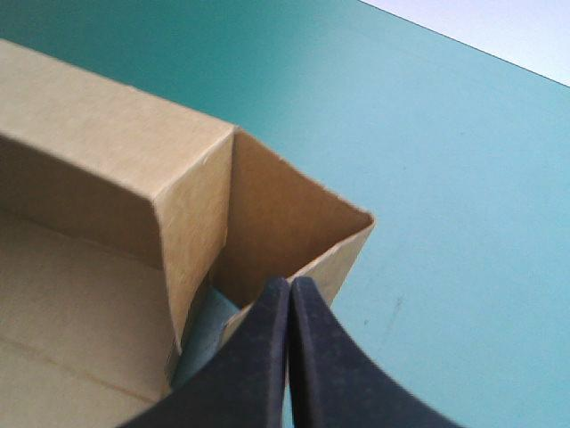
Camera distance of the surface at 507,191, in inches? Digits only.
19.4

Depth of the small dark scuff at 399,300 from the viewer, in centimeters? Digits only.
41.8

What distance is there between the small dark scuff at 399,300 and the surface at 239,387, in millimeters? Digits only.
374

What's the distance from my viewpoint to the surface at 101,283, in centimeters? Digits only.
37.6

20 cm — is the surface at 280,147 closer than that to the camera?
no

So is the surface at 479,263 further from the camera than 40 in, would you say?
no

